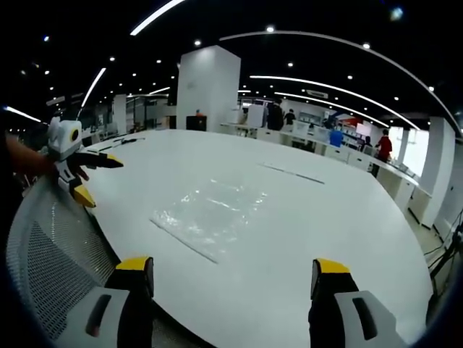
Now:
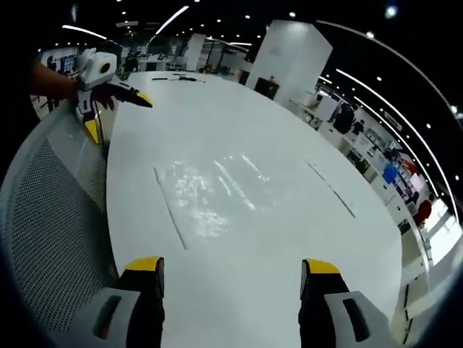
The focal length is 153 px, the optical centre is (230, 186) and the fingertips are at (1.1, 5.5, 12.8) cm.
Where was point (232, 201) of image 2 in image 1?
[226, 216]
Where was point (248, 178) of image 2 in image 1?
[226, 194]
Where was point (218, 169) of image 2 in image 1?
[200, 197]
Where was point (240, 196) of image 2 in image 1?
[229, 210]
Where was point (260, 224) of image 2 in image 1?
[257, 222]
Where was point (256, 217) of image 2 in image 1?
[252, 220]
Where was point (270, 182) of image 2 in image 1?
[244, 190]
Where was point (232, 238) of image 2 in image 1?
[245, 242]
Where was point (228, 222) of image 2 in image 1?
[235, 232]
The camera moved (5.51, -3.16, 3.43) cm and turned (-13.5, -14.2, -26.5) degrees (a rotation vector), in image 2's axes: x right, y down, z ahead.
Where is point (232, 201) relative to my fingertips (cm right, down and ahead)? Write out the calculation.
Same point in image 1: (226, 216)
Lens distortion: small
Corrected for the turn = (226, 216) rotated by (13.5, 14.2, 26.5) degrees = (258, 185)
Shift in x = 258 - 232 = 26 px
Pixels from centre = 258 - 230 = 28 px
Depth = (focal length * move right - pixels from centre * move ahead) / shift = (153 * 5.51 - 28 * 3.43) / 26 = (843.03 - 96.04) / 26 = 746.99 / 26 = 28.7 cm
Right of the camera = (x - centre x) * depth / focal length = (232 - 230) * 28.7 / 153 = 0.4 cm
Down from the camera = (y - centre y) * depth / focal length = (201 - 186) * 28.7 / 153 = 2.8 cm
From the fingertips = (right, down, depth) - fingertips = (0.4, 2.8, 28.7) - (1.1, 5.5, 12.8) = (-0.7, -2.7, 15.9) cm
Between the fingers? no
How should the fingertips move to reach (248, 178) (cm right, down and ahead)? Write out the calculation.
Same point in image 1: (226, 194)
Lens distortion: small
Corrected for the turn = (226, 194) rotated by (13.5, 14.2, 26.5) degrees = (269, 165)
Shift in x = 269 - 248 = 21 px
Pixels from centre = 269 - 230 = 39 px
Depth = (focal length * move right - pixels from centre * move ahead) / shift = (153 * 5.51 - 39 * 3.43) / 21 = (843.03 - 133.77) / 21 = 709.26 / 21 = 33.8 cm
Right of the camera = (x - centre x) * depth / focal length = (248 - 230) * 33.8 / 153 = 4.0 cm
Down from the camera = (y - centre y) * depth / focal length = (178 - 186) * 33.8 / 153 = -1.8 cm
From the fingertips = (right, down, depth) - fingertips = (4.0, -1.8, 33.8) - (1.1, 5.5, 12.8) = (2.9, -7.3, 21.0) cm
Between the fingers? no
